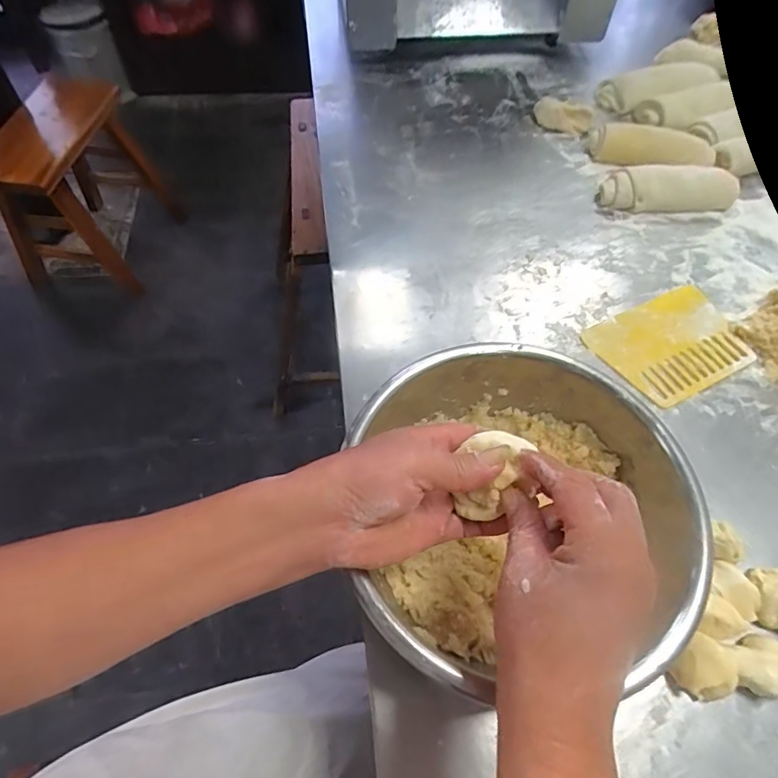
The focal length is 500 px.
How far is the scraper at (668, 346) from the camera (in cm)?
54.5
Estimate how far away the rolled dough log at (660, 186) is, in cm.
65.9
